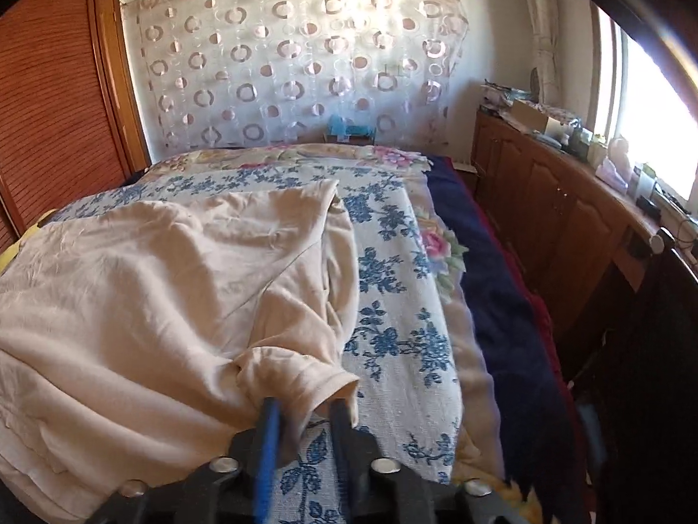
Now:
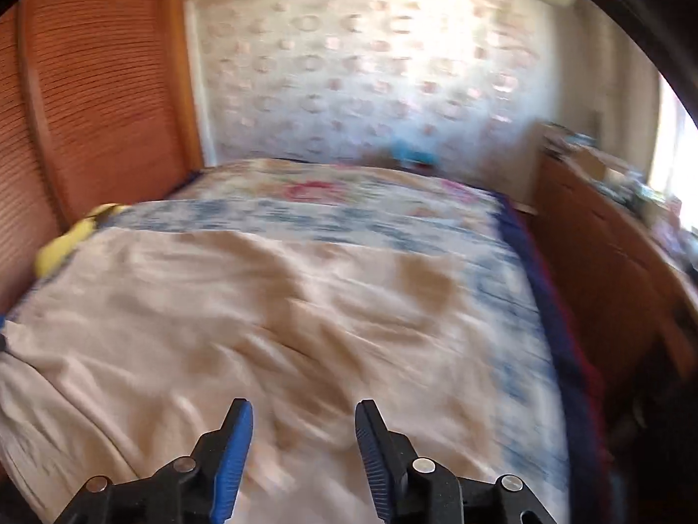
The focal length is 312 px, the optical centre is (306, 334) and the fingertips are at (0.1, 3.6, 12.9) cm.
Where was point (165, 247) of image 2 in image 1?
[92, 227]
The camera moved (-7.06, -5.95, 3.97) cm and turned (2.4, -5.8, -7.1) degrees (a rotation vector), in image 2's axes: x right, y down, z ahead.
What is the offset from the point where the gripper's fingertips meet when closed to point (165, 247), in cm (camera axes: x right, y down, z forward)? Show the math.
Same point in image 1: (92, 227)
Lens distortion: too large to triangulate
Depth ≈ 29.7 cm
Right of the camera ≈ -14.9 cm
Down from the camera ≈ -9.2 cm
From the fingertips = (right, down, depth) − fingertips = (-14.9, -9.2, 29.7) − (0.1, 3.6, 12.9) = (-15.0, -12.8, 16.8) cm
Between the fingers? no
